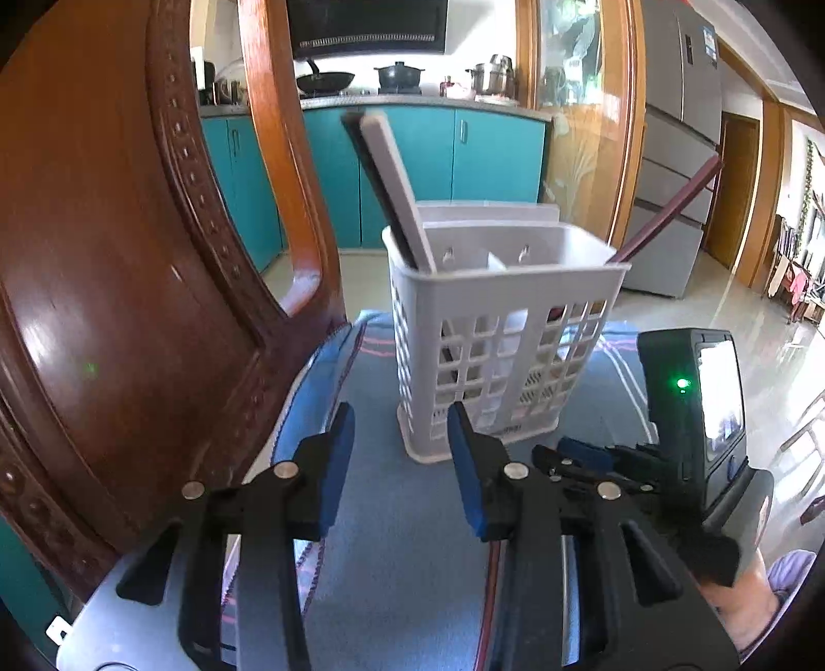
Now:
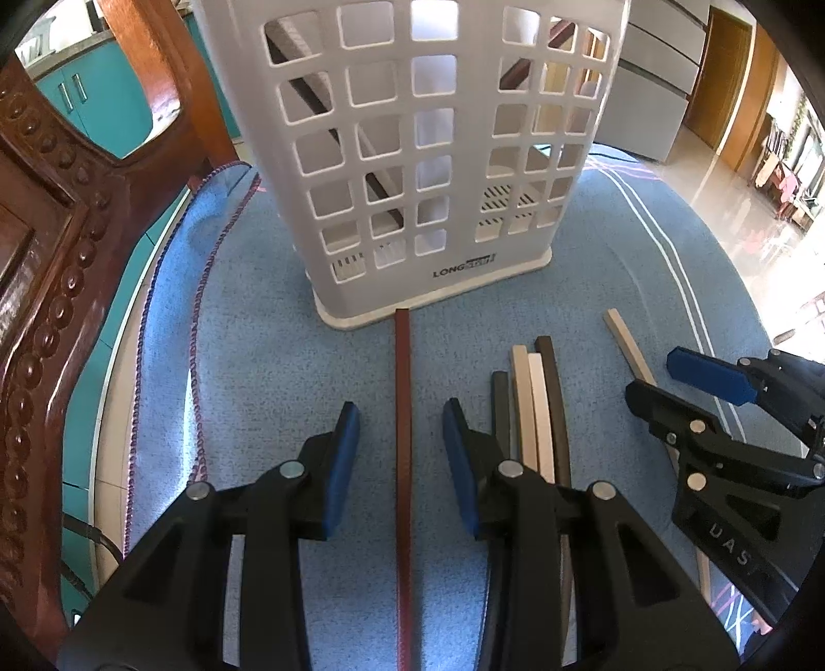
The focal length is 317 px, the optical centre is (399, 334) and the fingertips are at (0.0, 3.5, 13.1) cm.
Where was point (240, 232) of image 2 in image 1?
[351, 382]
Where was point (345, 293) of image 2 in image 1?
[432, 445]
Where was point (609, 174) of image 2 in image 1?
[610, 353]
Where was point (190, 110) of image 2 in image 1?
[325, 279]
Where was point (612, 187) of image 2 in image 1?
[609, 364]
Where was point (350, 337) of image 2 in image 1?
[428, 470]
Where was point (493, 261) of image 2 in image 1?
[520, 429]
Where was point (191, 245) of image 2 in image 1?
[315, 384]
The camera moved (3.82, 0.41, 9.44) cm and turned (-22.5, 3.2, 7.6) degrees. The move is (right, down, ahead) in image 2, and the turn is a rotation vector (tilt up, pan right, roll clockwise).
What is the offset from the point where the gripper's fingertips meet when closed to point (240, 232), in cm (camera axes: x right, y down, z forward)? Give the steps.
Same point in image 1: (351, 382)
Lens distortion: too large to triangulate
Depth by eye ~ 16.6 cm
Right of the camera ~ -9.5 cm
Down from the camera ~ -6.1 cm
Offset = (right, down, depth) - fingertips = (-9.5, -6.1, 16.6) - (0.0, 3.5, 13.1) = (-9.5, -9.6, 3.5) cm
Is that point where the fingertips would close? no
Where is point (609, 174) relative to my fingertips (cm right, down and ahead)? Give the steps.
Same point in image 1: (610, 353)
Lens distortion: too large to triangulate
Depth by eye ~ 19.4 cm
Right of the camera ~ 17.3 cm
Down from the camera ~ -13.1 cm
Offset = (right, down, depth) - fingertips = (17.3, -13.1, 19.4) - (0.0, 3.5, 13.1) = (17.3, -16.6, 6.3) cm
Is that point where the fingertips would close? no
